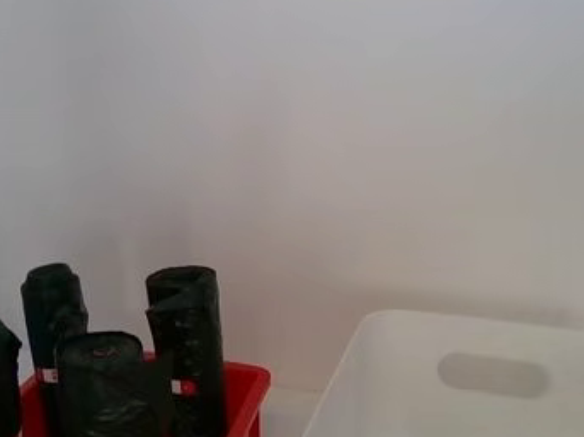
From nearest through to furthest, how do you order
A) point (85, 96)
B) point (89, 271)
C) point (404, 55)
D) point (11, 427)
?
point (11, 427), point (404, 55), point (85, 96), point (89, 271)

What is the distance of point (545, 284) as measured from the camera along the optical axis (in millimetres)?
533

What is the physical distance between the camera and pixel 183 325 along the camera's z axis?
42.5 centimetres

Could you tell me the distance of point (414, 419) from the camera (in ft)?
1.684

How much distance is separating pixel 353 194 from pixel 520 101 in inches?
5.54

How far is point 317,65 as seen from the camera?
52.7 cm

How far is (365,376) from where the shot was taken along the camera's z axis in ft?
1.602

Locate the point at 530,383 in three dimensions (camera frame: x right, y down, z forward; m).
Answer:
(0.173, 0.120, 0.487)

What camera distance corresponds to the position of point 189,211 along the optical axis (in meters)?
0.588

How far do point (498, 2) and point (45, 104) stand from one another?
37.7cm

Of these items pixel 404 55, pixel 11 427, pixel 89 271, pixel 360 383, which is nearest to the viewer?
pixel 11 427

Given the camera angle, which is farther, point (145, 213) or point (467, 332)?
point (145, 213)

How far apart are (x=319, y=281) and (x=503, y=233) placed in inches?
6.08

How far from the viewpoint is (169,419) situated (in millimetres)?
357

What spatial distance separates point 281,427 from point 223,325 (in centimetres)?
11.3

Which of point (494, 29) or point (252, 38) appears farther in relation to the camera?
point (252, 38)

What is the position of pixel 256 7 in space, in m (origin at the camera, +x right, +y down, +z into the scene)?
(-0.028, -0.160, 0.525)

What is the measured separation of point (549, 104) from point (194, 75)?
270 mm

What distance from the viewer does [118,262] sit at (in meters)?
0.620

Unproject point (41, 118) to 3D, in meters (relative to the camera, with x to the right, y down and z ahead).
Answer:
(-0.223, -0.089, 0.594)

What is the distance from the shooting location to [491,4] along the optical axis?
48.7 centimetres

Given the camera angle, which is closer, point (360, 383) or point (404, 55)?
point (360, 383)

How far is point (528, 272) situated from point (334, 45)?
0.232 meters
